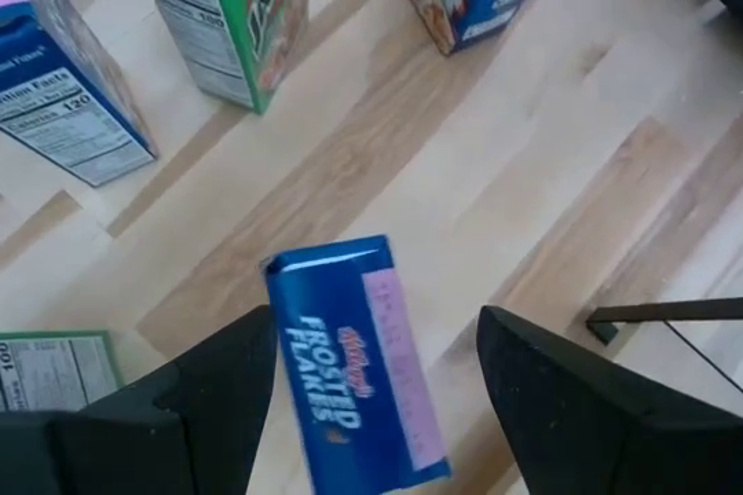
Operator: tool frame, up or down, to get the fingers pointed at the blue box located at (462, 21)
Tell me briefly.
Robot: You'd move up.
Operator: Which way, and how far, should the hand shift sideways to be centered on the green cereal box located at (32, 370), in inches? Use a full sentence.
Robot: I need to move sideways to line up with the green cereal box located at (32, 370), and the move is 5.0 in left.
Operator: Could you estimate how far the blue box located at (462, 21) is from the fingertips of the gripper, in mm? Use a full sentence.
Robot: The separation between the fingertips and the blue box located at (462, 21) measures 214 mm.
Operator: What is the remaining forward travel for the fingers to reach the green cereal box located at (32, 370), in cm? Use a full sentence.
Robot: Measured along the approach axis, the fingertips are short of the green cereal box located at (32, 370) by 4.5 cm.
